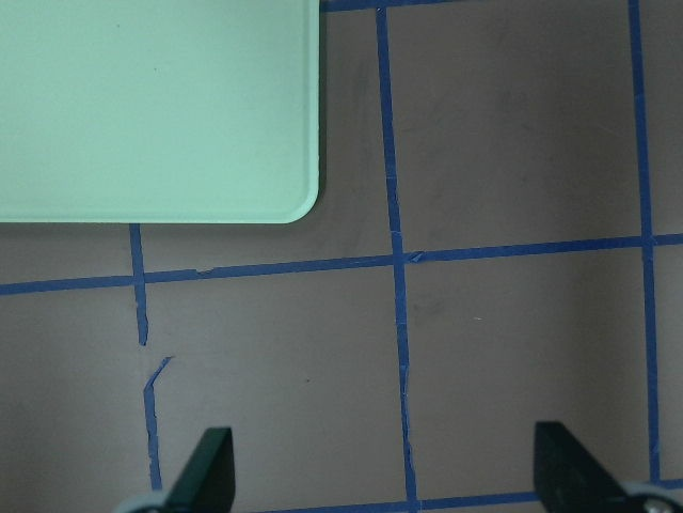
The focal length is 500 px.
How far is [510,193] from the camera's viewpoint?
0.472 meters

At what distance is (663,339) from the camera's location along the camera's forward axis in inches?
19.07

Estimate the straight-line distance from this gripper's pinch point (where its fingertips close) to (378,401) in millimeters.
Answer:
332

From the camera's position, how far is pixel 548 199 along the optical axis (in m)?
0.473

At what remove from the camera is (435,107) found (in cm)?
46.6

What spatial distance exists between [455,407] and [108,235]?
1.213 feet

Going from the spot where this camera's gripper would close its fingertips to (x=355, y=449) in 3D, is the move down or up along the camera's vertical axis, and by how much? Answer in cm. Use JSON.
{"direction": "down", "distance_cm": 12.9}

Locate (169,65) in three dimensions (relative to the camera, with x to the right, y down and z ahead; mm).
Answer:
(-160, -177, 455)

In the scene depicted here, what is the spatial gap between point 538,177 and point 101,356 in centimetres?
44.9

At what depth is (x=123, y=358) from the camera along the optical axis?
0.472 m

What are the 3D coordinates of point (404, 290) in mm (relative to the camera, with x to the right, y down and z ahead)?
(59, 31, 475)

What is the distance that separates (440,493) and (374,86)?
1.309 ft

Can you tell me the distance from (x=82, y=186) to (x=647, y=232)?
537 millimetres

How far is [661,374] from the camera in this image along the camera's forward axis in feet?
1.597

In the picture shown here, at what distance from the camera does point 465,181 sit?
1.544ft

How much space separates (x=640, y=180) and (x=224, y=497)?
485mm

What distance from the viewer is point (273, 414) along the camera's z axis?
0.480 m

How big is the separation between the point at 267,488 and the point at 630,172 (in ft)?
1.526

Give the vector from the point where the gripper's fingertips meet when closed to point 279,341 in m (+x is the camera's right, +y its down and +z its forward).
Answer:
(-0.074, 0.022, 0.315)

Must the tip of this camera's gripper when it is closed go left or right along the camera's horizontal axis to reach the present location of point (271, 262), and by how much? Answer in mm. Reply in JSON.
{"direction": "left", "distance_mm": 80}

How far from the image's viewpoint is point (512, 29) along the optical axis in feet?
1.518

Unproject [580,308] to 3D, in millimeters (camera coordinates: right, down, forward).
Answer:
(230, 49, 481)
